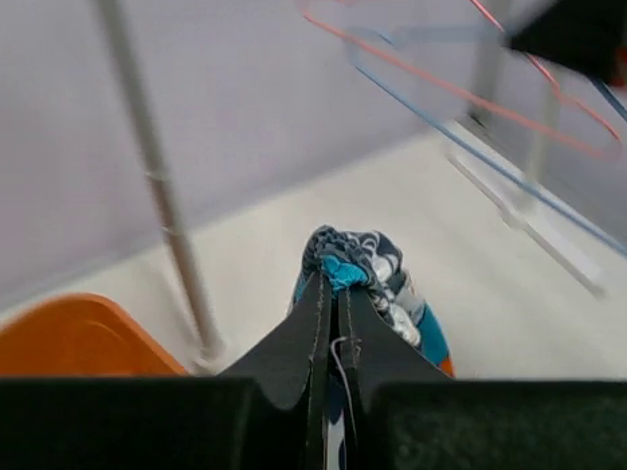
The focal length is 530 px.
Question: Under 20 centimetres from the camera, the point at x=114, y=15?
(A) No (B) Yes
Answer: A

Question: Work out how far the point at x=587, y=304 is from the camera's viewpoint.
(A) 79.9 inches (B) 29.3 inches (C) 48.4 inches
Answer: B

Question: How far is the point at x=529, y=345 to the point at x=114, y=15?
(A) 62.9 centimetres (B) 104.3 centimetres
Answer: A

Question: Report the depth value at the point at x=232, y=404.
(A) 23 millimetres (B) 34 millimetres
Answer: B

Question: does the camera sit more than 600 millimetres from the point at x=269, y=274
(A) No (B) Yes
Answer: B

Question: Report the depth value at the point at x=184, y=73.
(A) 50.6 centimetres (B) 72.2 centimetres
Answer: B

